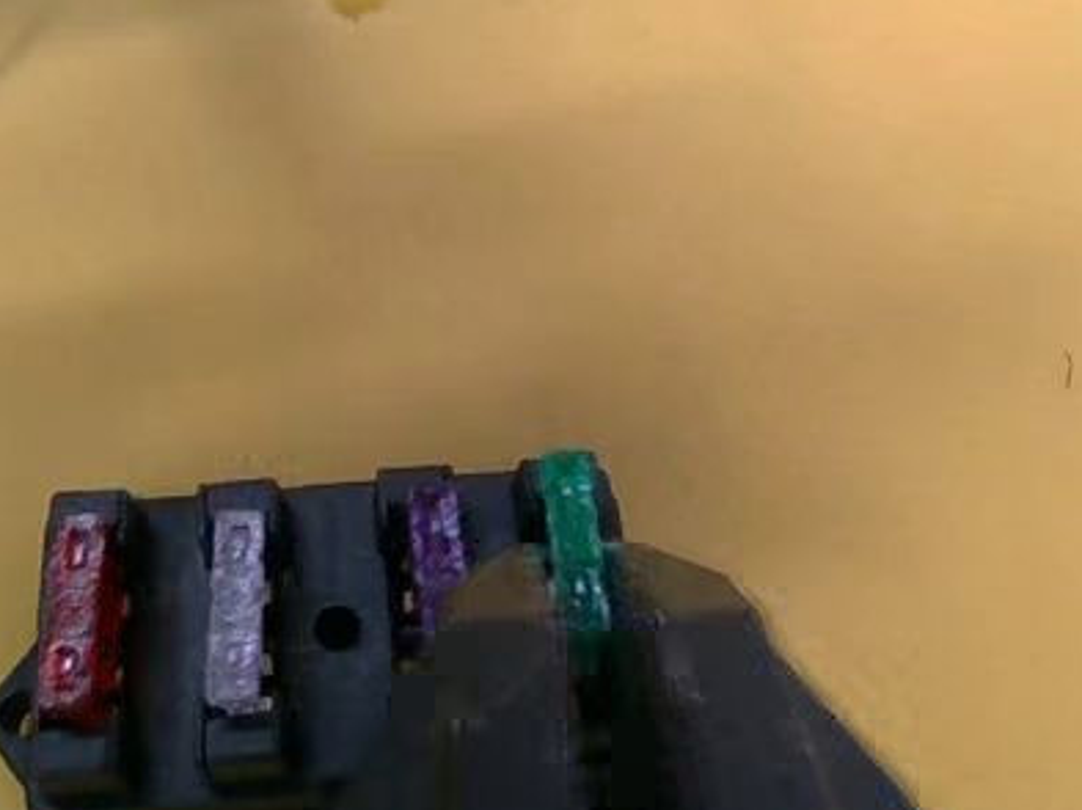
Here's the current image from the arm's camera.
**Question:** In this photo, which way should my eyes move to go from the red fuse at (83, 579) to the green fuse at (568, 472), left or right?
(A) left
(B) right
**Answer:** B

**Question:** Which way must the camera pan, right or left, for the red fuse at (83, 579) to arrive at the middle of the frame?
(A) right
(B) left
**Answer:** B

